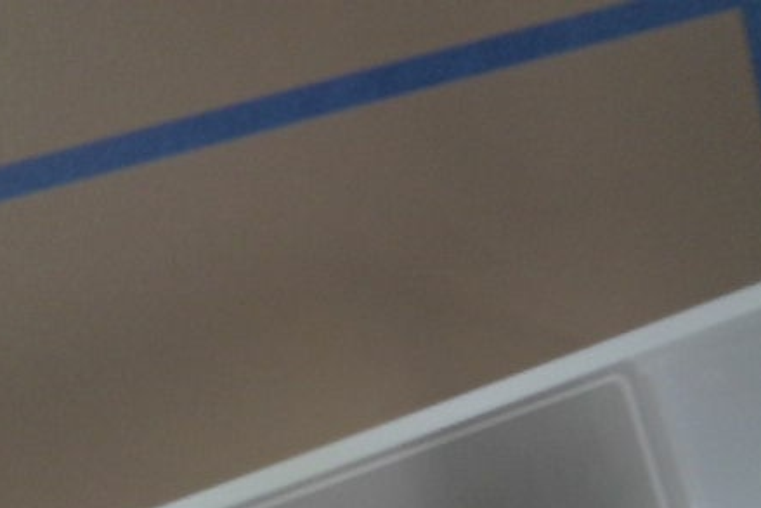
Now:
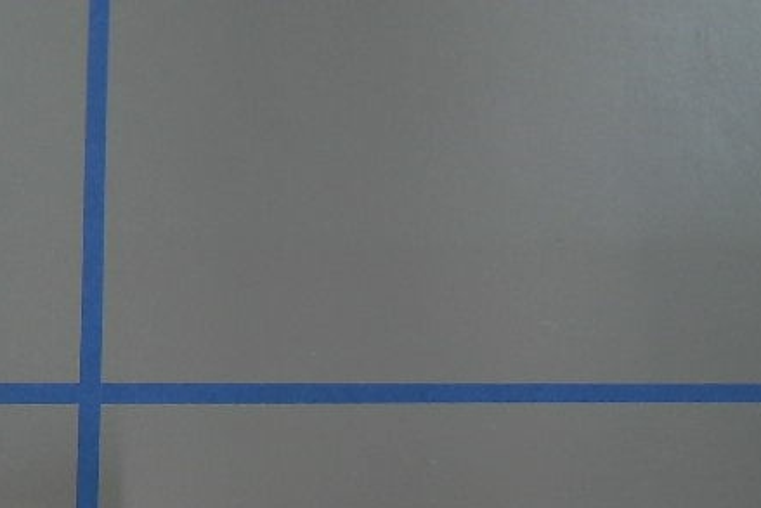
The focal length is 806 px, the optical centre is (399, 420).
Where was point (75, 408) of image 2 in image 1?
[729, 25]
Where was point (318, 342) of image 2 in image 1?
out of view
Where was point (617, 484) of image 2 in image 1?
out of view
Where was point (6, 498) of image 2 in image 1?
[671, 182]
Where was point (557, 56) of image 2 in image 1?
out of view
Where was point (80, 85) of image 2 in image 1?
out of view
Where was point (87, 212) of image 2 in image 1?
out of view
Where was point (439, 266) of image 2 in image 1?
out of view
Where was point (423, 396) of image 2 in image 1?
out of view
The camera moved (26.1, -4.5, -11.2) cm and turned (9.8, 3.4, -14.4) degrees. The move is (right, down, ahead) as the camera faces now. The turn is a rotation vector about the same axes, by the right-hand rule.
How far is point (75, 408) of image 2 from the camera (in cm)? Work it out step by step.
Match in image 1: (729, 25)
Lens distortion: small
Without the rotation = (729, 25) rotated by (-9.8, -3.4, 14.4) degrees = (722, 269)
Disparity in x = 722 − 75 = 647 px
Pixels from centre = 722 − 399 = 323 px
Depth = (focal length × move right − pixels from centre × move ahead) ÷ disparity = (806 × 26.1 − 323 × (-11.2)) ÷ 647 = (21036.6 − (-3617.6)) ÷ 647 = 24654.2 ÷ 647 = 38.1 cm
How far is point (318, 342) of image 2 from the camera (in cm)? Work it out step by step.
Match in image 1: out of view, so can't triangulate
Depth ≈ 39.8 cm
